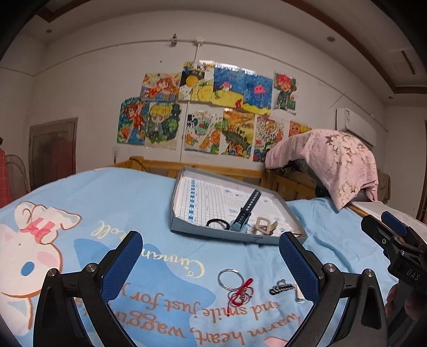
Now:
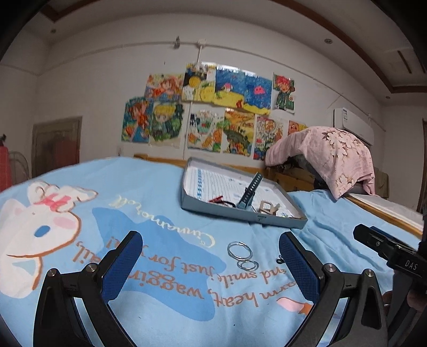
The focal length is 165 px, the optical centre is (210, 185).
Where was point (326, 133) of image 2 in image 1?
[329, 137]
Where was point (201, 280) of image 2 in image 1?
[184, 319]
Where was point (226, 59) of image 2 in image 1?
[225, 57]
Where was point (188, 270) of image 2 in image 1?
[172, 307]
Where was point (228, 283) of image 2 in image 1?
[215, 318]
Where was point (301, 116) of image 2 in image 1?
[303, 116]
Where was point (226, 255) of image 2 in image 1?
[216, 285]
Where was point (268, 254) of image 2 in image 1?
[262, 284]
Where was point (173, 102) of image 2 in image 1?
[169, 102]
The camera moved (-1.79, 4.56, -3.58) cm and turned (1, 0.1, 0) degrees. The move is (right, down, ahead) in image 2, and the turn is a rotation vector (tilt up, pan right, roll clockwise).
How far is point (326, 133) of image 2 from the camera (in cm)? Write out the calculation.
Match in image 1: (329, 137)
Lens distortion: too large to triangulate
Depth by eye ≈ 67.0 cm
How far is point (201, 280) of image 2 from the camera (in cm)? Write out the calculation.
Match in image 1: (184, 319)
Lens distortion: too large to triangulate
Depth by eye ≈ 18.3 cm
